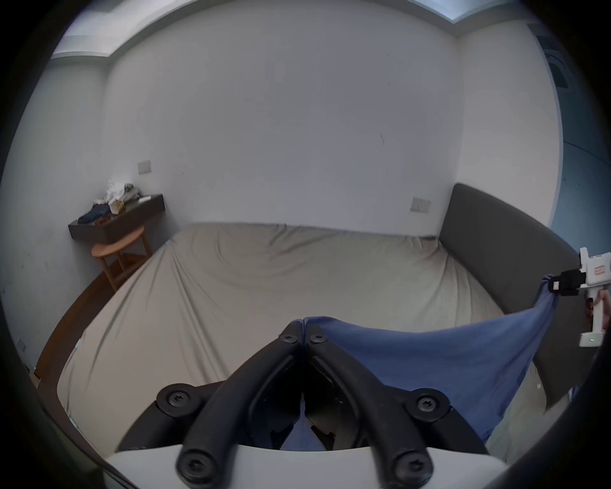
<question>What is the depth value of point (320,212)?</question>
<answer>1206 millimeters</answer>
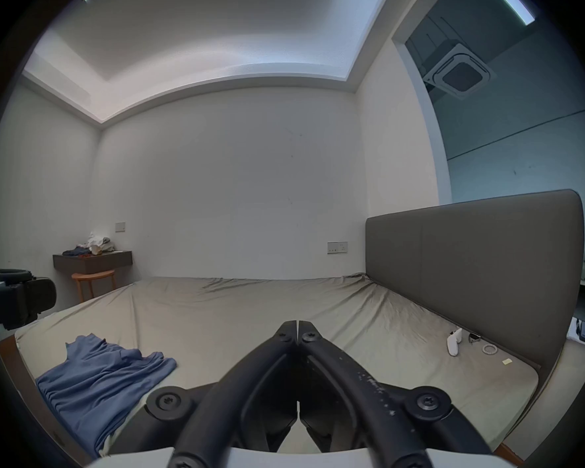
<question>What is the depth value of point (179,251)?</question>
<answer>1477 millimeters</answer>
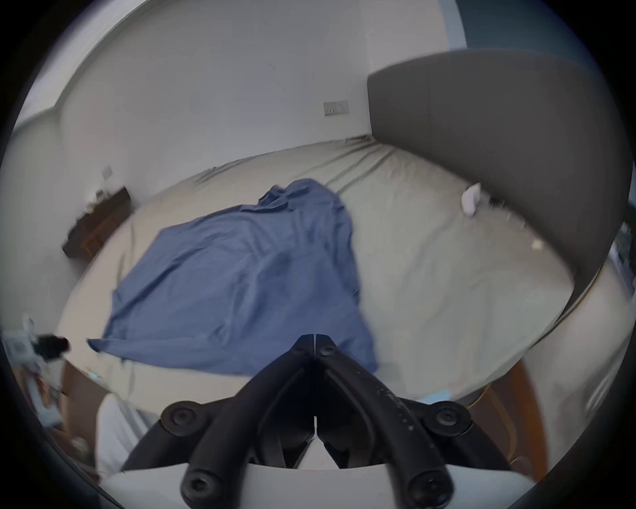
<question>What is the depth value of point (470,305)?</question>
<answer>202 millimeters</answer>
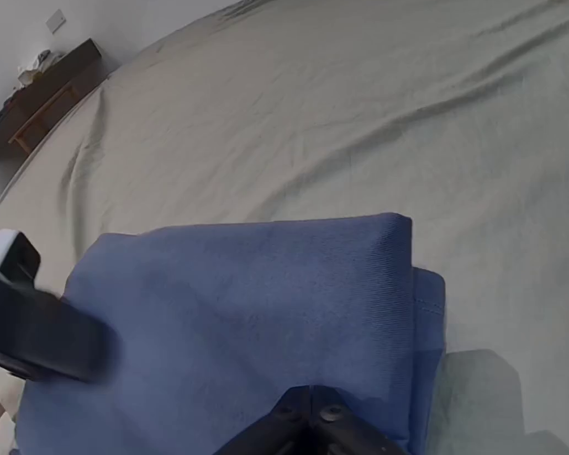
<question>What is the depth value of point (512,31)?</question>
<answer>283 millimeters</answer>
